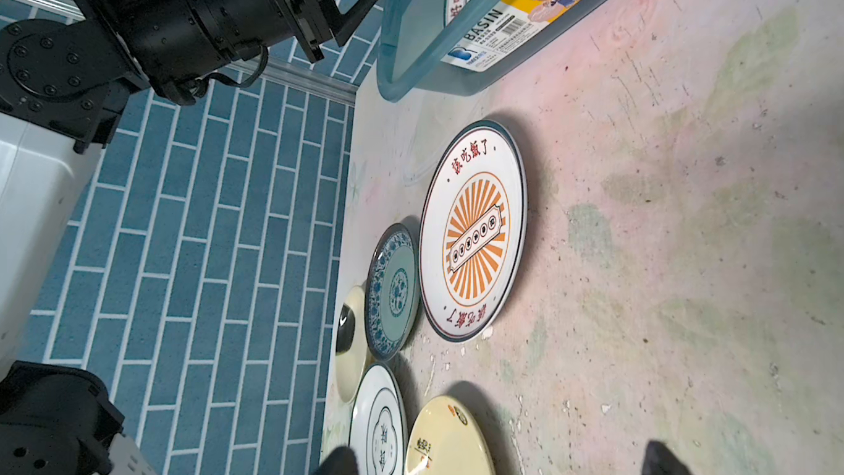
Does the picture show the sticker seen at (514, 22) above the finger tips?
Yes.
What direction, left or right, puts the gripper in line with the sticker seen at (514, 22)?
Right.
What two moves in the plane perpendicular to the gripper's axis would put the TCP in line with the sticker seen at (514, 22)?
Right 0.7 inches and up 2.9 inches.
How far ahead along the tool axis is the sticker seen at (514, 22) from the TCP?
10.1 inches.
